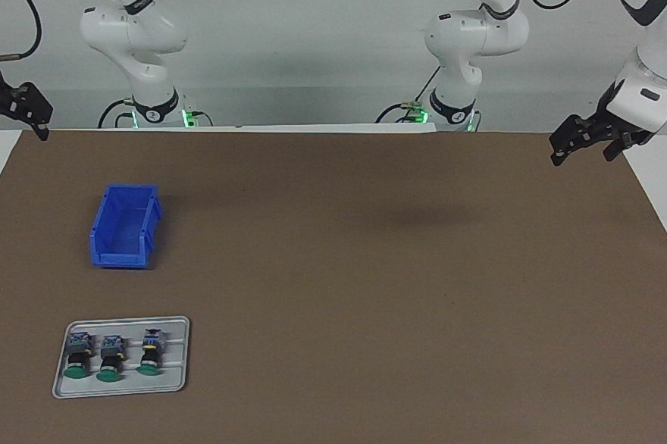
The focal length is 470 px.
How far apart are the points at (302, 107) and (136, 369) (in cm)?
139.7
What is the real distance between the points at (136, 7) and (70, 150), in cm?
39.9
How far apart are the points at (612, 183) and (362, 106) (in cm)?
106.1
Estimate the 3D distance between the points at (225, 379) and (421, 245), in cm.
50.4
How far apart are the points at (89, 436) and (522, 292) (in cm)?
87.2
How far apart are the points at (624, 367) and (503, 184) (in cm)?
46.4
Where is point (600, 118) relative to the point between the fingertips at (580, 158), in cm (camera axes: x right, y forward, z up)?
-3.5, -10.5, 4.3
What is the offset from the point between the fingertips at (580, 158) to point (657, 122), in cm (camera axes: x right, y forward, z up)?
-3.2, -20.9, 1.5
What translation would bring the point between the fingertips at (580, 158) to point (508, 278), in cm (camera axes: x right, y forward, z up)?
-2.3, 22.0, -22.4
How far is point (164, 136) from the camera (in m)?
1.23
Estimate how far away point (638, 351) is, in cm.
91.0
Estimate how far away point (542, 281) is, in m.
0.99
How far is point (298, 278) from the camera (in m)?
0.99
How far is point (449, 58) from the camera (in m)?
1.17
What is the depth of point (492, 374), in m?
0.88
